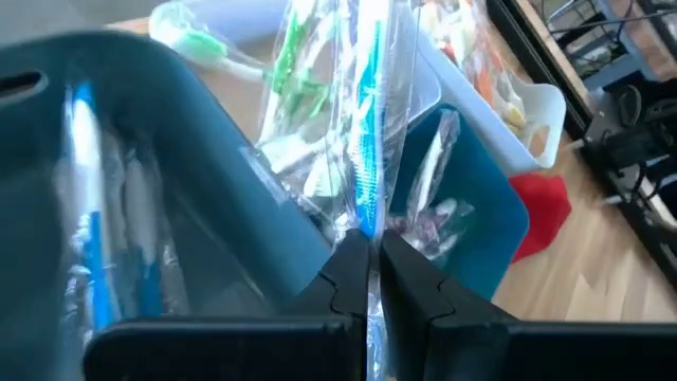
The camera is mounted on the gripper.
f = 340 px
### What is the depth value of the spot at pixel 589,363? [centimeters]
3.6 centimeters

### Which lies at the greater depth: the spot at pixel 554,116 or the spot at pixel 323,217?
the spot at pixel 554,116

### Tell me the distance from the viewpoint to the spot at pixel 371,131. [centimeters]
10.7 centimeters

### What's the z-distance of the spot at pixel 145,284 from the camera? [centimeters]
17.1 centimeters

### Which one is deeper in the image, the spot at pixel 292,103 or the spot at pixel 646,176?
the spot at pixel 646,176

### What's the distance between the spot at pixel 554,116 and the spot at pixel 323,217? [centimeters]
32.3 centimeters

